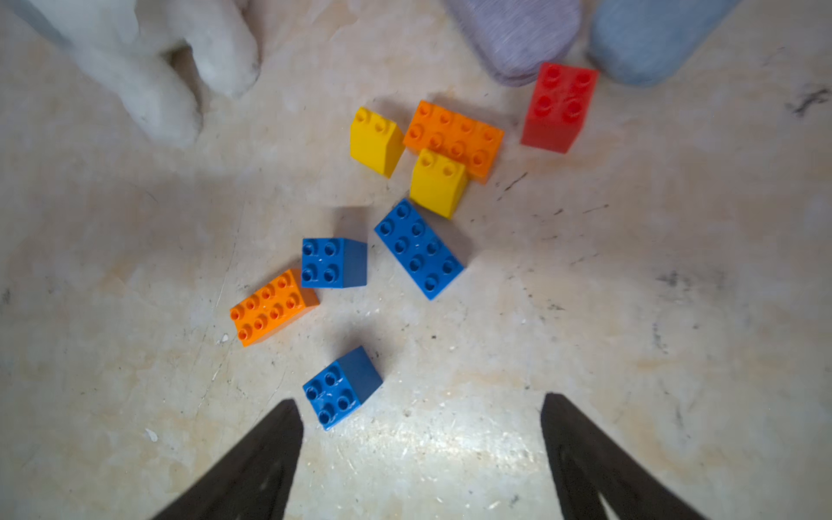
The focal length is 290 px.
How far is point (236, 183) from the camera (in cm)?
26.6
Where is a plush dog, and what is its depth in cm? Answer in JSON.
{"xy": [117, 37], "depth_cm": 20.0}
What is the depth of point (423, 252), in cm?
20.3
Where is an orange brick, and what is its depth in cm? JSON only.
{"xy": [281, 302], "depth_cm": 22.6}
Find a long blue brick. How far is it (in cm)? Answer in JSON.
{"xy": [408, 237], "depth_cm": 20.6}
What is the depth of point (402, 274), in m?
0.225
